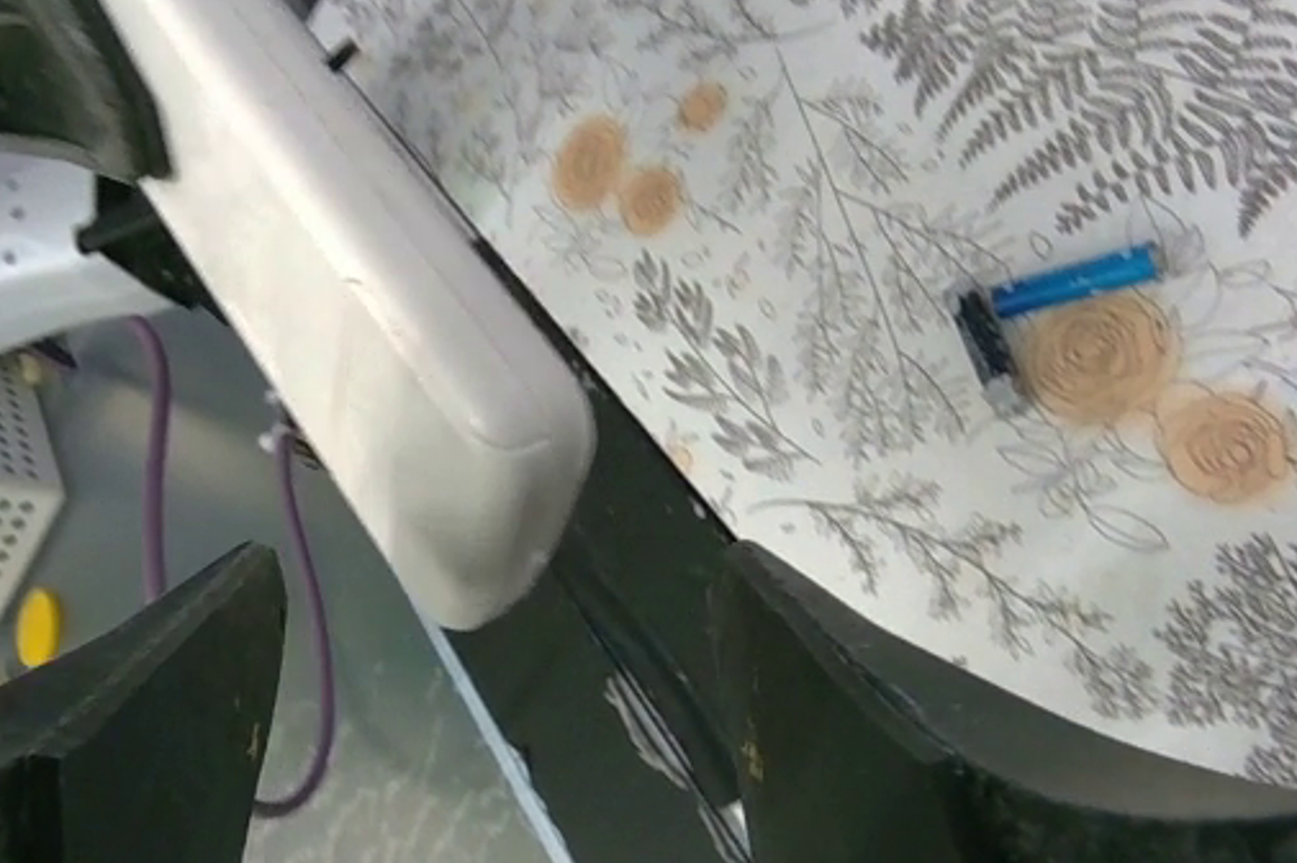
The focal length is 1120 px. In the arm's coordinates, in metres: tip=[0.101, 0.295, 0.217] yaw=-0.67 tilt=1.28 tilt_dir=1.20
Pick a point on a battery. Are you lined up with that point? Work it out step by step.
Battery: at (1079, 278)
Where the gripper would land if it went straight down: (494, 567)
Offset right in the image: about 0.021 m
Offset up in the image: about 0.098 m
Image right, in the arm's axes = (cos(yaw), sin(yaw)) = (cos(-0.67), sin(-0.67)) = (0.784, -0.621)
Image up, in the arm's axes = (-sin(yaw), cos(yaw)) = (0.621, 0.784)
Move = offset right * image right + offset up * image up = 0.021 * (0.784, -0.621) + 0.098 * (0.621, 0.784) = (0.077, 0.064) m
Target = tip + move = (0.101, 0.295) + (0.077, 0.064) = (0.178, 0.359) m
Distance to move = sqrt(0.077^2 + 0.064^2) = 0.100 m
Lined up (within 0.02 m)? 0.100 >= 0.02, so no
